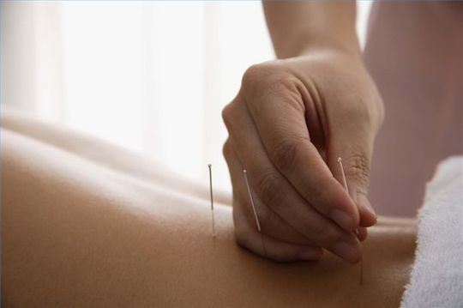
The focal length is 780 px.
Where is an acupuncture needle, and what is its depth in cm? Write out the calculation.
Position in the image: (357, 230)
Edges: (339, 157), (363, 283)
Size in the image = sqrt((363 - 339)**2 + (283 - 157)**2) = 128 px
Real size ~ 5.7 cm
Distance from the camera = focal length * real size / size in the image = 780 * 5.7 / 128 = 34.7 cm
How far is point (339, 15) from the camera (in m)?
0.472
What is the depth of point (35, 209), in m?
0.359
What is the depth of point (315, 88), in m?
0.372
